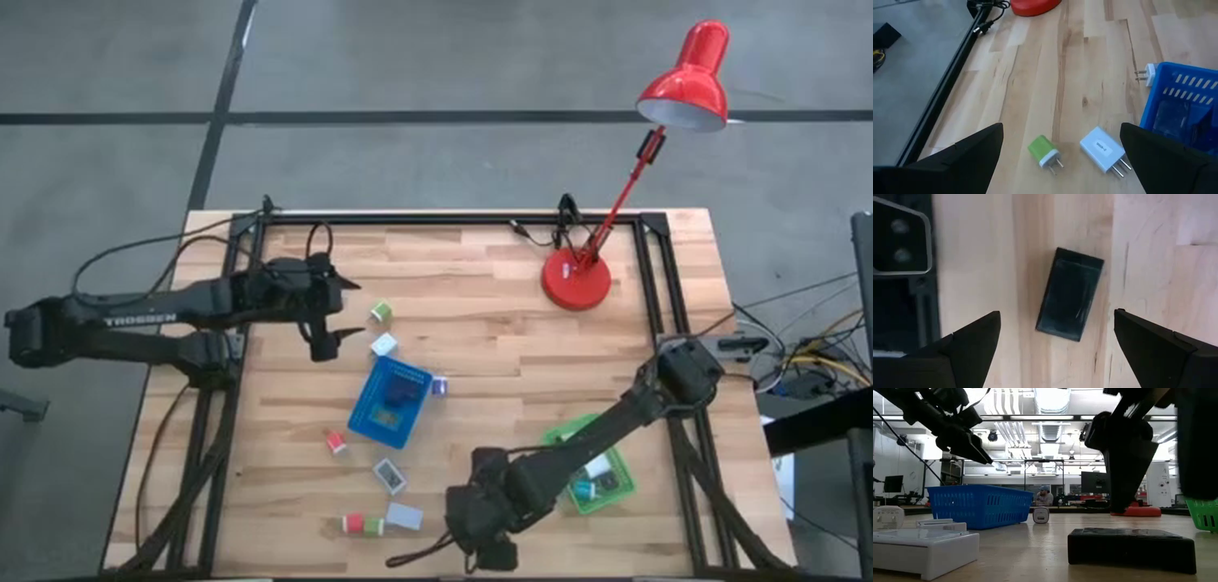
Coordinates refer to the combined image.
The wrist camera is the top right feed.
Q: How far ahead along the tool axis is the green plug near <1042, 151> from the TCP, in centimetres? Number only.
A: 9.1
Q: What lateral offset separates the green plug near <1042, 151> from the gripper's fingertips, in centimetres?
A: 1.6 to the left
